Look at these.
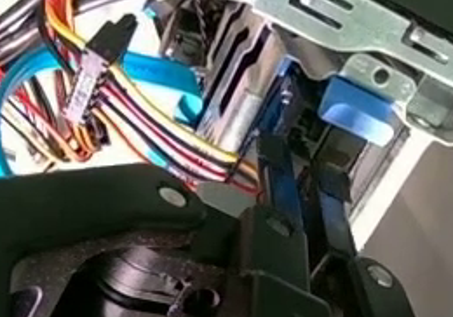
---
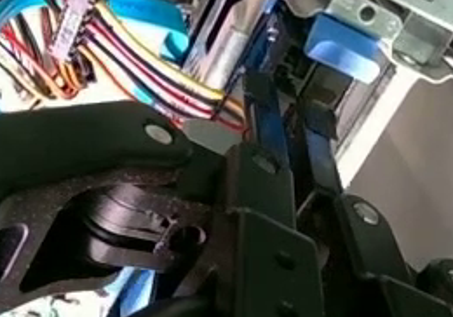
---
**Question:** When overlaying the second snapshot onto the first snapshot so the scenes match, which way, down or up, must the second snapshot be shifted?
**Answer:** down

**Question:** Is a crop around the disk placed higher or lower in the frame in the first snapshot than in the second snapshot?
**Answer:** lower

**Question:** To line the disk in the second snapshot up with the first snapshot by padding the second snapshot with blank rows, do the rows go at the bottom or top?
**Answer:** top

